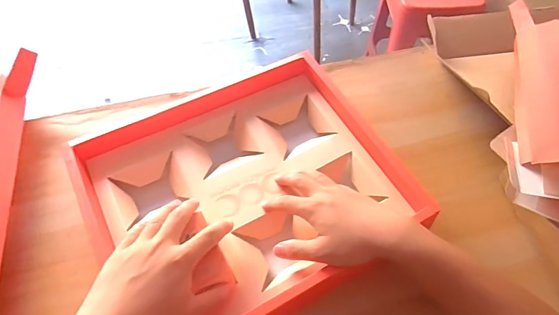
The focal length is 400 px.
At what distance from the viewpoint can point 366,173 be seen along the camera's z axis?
20.83 inches

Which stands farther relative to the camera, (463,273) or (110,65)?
(110,65)

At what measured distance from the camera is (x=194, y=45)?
213.9 centimetres

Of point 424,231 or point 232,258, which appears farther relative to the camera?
point 232,258

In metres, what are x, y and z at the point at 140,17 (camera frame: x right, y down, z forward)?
(-0.769, -0.785, 2.411)

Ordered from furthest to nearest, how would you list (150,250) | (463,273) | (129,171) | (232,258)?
1. (129,171)
2. (232,258)
3. (150,250)
4. (463,273)

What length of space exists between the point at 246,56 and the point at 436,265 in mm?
1737

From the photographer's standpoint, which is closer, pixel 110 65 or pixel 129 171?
pixel 129 171

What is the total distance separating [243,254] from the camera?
1.581 ft

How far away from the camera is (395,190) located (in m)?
0.499

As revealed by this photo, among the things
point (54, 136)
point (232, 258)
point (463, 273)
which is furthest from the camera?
point (54, 136)

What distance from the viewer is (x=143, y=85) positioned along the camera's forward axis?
1997 millimetres

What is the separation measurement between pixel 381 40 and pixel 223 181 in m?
1.421

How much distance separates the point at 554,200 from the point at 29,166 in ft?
2.216

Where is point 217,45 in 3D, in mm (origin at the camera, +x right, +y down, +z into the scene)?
(-299, -561, 2089)

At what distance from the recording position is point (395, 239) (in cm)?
39.3

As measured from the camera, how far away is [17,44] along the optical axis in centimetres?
233.8

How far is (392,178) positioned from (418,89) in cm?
18.6

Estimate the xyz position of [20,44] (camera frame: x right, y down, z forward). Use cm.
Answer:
(-136.3, -59.9, 235.9)

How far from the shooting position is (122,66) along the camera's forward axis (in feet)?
6.898

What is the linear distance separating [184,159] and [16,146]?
231 millimetres

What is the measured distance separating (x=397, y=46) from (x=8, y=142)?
3.961 ft

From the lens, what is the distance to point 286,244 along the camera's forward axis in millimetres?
443
